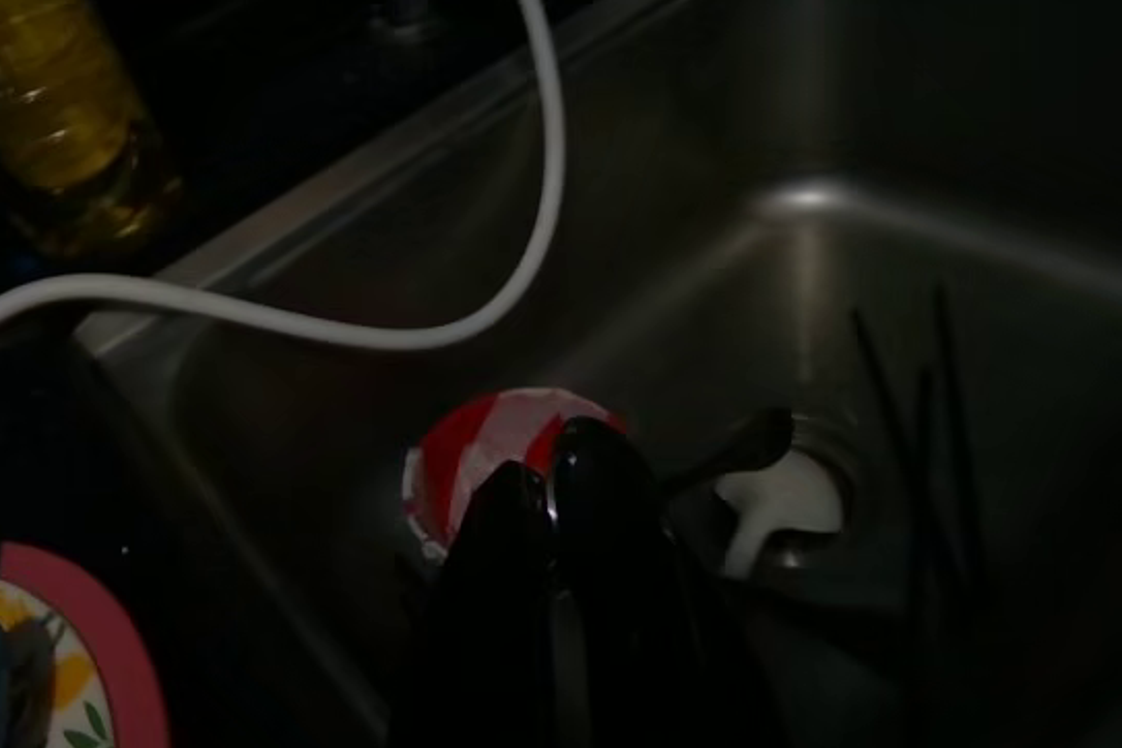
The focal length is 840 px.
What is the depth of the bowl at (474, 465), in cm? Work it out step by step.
Physical size ≈ 12.2 cm
Edge pixels: (405, 514), (574, 395)
Apparent size = √((574 − 405)² + (514 − 395)²) = 207 px
Distance from the camera = focal length × physical size ÷ apparent size = 840 × 12.2 ÷ 207 = 49.5 cm
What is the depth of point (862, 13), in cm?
52.0
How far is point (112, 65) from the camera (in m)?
0.402
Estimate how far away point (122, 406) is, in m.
0.350
